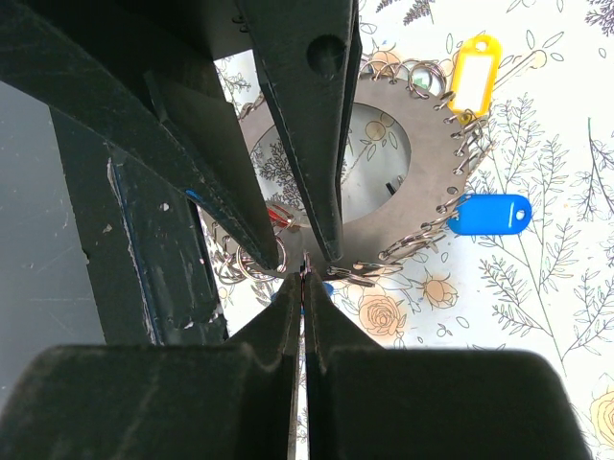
[request] Point to a yellow tag, then give the depth in cm.
[reply] (475,67), 21 centimeters
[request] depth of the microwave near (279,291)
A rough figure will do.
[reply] No microwave in view, so I can't say.
[request] How far do you reckon the spot at (206,89) is from the spot at (378,89)? A rough figure will do.
[reply] 11 centimeters
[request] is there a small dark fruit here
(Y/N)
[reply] N
